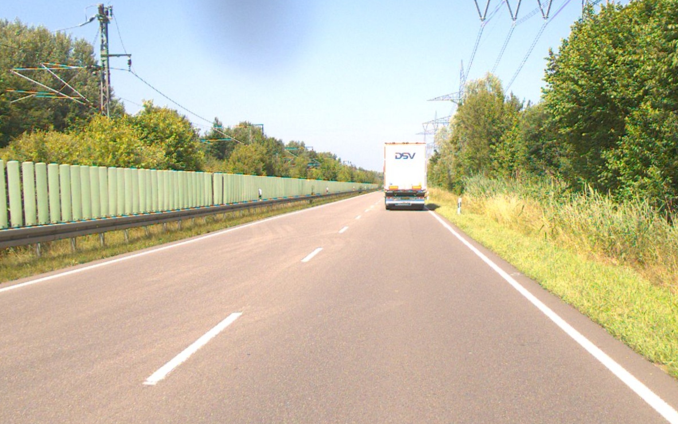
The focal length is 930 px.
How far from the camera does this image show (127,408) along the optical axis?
21.6 feet

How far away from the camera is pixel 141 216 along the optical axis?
2512 cm

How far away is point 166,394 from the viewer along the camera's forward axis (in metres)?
6.97

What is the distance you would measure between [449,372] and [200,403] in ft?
7.03

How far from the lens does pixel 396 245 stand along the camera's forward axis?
24.1 m

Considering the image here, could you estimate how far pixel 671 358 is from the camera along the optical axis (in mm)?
8042

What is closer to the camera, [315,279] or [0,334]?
[0,334]

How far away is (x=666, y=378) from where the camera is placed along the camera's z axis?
7399 mm

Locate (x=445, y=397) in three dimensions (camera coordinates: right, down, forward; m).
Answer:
(0.77, 1.29, 6.74)

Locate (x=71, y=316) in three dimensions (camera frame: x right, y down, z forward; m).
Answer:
(-3.09, 1.16, 11.11)

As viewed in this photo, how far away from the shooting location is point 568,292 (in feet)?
42.0

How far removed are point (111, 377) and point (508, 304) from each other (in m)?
6.11

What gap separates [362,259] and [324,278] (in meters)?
3.91

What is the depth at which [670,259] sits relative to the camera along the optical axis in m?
14.4

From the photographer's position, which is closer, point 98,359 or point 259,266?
point 98,359

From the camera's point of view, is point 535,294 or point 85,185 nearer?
point 535,294

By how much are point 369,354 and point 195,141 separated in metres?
37.4

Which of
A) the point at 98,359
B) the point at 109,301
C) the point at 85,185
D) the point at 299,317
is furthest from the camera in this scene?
the point at 85,185

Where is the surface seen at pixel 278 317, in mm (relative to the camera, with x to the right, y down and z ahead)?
(-697, 1172, 10967)

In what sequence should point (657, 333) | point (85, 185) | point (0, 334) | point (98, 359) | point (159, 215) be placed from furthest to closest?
point (159, 215) > point (85, 185) > point (0, 334) > point (657, 333) > point (98, 359)

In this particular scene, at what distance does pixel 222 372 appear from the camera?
307 inches

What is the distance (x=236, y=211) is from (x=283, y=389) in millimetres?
35828

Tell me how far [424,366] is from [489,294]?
5.51 m
